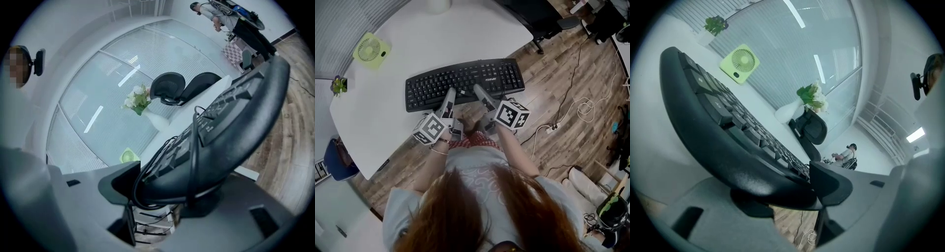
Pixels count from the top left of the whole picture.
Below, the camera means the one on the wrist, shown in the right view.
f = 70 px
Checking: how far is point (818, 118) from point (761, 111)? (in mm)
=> about 339 mm
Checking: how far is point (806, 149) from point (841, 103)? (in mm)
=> about 1111 mm
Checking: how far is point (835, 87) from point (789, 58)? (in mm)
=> about 700 mm
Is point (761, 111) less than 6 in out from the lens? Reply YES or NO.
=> NO
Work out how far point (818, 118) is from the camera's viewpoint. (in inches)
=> about 17.8 in
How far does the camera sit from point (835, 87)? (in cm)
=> about 80.1 cm
